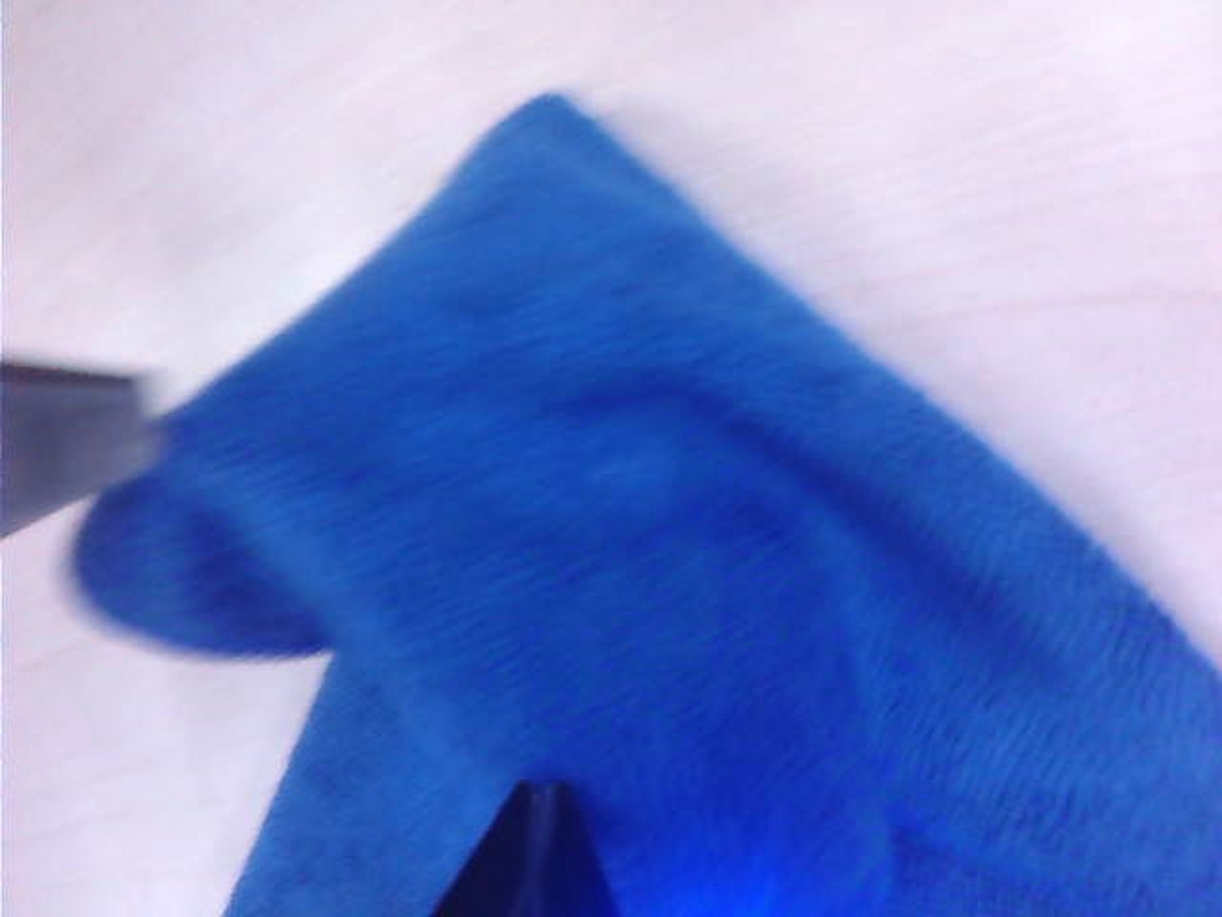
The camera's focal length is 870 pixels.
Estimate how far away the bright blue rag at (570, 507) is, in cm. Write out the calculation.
True size ≈ 15.6 cm
Opposite edges: (96, 507), (1053, 507)
Size in the image = 1053 - 96 = 957 px
Depth = focal length · true size / size in the image = 870 · 15.6 / 957 = 14.2 cm
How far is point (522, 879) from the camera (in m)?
0.08
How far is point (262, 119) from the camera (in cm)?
21.0
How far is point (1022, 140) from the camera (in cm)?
14.0
